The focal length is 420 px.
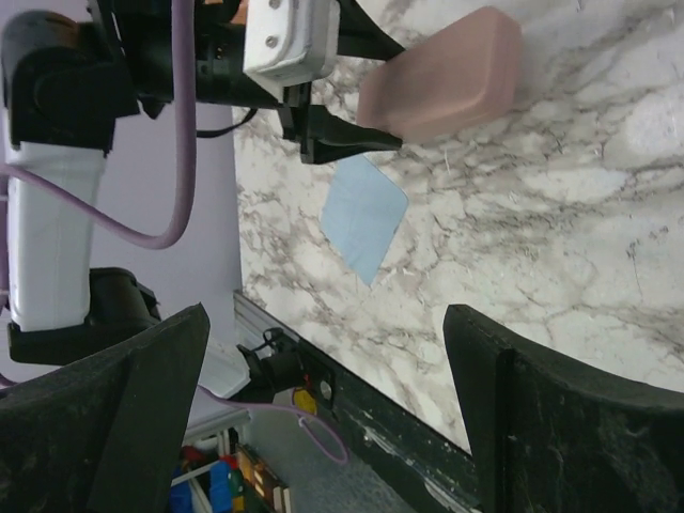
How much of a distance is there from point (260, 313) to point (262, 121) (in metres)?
0.369

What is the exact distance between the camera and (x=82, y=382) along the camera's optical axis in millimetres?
80

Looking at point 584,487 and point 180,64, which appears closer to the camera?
point 584,487

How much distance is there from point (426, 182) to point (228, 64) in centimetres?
23.1

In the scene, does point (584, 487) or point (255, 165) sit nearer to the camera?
point (584, 487)

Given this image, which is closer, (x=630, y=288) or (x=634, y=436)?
(x=634, y=436)

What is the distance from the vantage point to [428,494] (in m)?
0.508

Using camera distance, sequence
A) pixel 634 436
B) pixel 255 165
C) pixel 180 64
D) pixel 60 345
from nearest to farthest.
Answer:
1. pixel 634 436
2. pixel 180 64
3. pixel 60 345
4. pixel 255 165

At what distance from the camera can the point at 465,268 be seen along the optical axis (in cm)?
41.3

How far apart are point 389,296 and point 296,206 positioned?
23.6 centimetres

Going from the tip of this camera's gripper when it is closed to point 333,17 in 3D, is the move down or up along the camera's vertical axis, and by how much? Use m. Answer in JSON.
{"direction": "up", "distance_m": 0.147}

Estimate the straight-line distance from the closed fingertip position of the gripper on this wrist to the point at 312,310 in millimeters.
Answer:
530

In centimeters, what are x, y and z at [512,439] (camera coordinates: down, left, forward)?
(4.0, -3.8, 9.3)

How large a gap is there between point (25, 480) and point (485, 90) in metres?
0.285

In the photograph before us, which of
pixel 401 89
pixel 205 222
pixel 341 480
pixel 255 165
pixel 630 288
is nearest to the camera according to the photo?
pixel 630 288

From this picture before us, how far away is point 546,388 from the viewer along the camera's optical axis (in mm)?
77

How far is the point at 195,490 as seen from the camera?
256.8 centimetres

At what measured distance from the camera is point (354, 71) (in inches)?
19.69

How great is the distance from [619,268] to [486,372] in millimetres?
253

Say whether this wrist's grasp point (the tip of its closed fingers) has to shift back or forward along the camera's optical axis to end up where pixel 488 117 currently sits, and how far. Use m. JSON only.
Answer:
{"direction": "forward", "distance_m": 0.137}

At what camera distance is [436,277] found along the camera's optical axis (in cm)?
44.6

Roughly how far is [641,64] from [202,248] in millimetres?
783

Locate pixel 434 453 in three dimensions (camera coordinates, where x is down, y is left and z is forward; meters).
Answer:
(0.229, -0.106, 0.491)

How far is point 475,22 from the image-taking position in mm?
276

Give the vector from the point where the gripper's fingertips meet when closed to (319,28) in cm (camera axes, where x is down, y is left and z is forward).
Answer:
(-13.5, 0.6, 6.4)

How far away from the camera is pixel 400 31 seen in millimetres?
433

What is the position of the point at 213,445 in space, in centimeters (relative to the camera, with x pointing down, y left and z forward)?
(118.6, 83.1, 265.6)
